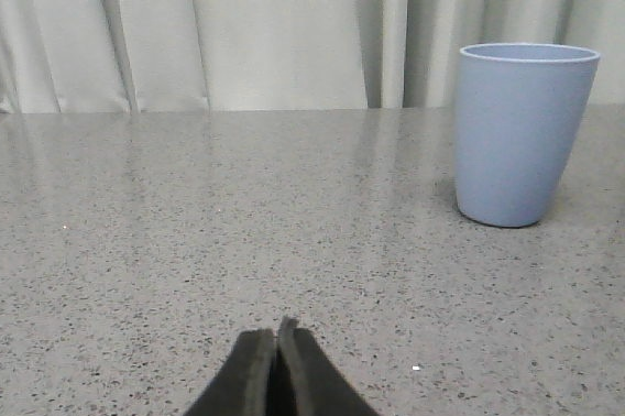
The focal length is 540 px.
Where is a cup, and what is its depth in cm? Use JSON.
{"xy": [521, 92], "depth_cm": 30.3}
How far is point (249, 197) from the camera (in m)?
0.41
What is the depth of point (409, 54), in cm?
66.3
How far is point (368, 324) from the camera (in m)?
0.26
